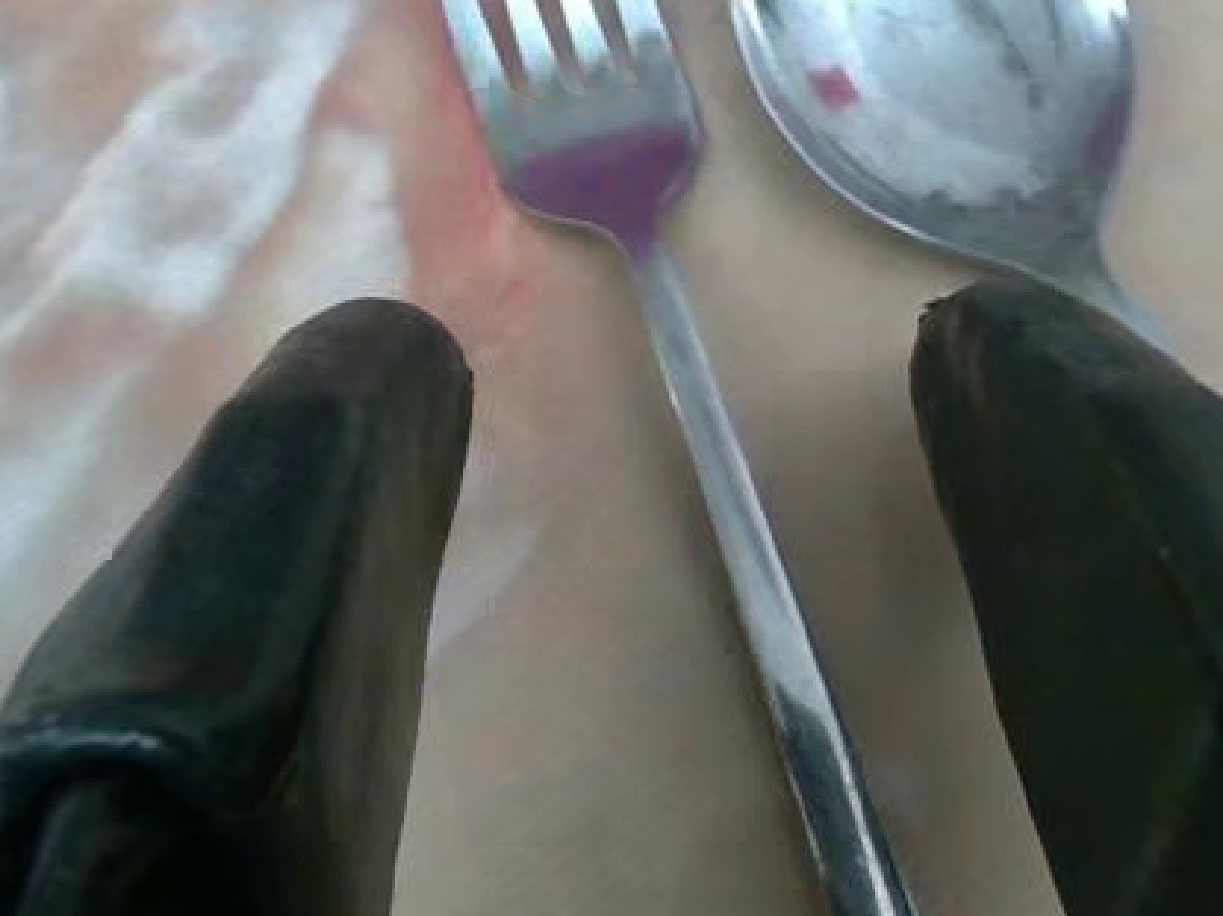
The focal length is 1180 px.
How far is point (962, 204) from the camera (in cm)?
11.6
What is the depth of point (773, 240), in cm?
12.2
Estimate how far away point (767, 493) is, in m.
0.112
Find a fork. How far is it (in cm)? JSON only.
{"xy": [596, 131], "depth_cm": 13.1}
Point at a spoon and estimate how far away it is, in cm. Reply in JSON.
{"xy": [929, 19], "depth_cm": 11.9}
